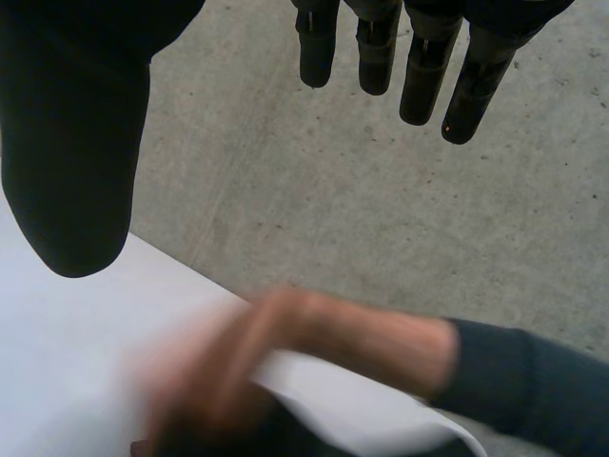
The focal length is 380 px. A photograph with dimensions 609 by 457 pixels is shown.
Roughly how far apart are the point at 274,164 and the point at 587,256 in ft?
1.834

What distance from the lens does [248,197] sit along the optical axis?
2.403ft

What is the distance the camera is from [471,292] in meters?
0.664

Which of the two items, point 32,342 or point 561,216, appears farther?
point 561,216

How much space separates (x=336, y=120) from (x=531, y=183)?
34.6cm

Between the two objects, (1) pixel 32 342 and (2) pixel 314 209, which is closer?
(1) pixel 32 342

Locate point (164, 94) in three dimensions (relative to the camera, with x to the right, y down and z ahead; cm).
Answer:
(-27.3, -26.0, 74.4)

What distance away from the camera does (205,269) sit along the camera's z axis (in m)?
0.773

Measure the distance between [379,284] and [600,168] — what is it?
40.3 centimetres

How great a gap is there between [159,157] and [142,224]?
0.147 metres

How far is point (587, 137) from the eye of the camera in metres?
0.592

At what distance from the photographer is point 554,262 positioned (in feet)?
2.056

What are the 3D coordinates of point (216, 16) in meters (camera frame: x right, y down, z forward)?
(-0.159, -0.393, 0.701)

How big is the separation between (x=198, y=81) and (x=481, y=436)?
86.3 cm

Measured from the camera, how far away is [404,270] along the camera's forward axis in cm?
68.5

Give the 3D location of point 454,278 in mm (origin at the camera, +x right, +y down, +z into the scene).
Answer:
(273, 95, 667)

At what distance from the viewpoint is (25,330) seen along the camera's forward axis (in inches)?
17.30

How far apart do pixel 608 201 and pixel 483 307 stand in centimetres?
26.0

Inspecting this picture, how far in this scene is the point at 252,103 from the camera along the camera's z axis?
70.7cm

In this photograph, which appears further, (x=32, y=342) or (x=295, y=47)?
(x=295, y=47)

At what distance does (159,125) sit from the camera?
755 millimetres
